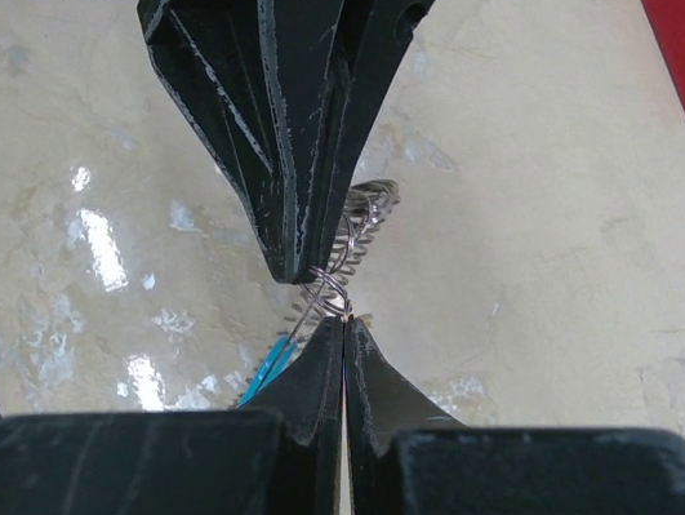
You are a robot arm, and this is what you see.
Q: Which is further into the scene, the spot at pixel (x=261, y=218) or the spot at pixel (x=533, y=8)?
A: the spot at pixel (x=533, y=8)
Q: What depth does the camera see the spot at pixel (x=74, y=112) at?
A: roughly 35.0 cm
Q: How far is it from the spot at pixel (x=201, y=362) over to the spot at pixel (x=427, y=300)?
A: roughly 15.7 cm
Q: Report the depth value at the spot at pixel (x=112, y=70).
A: roughly 35.9 cm
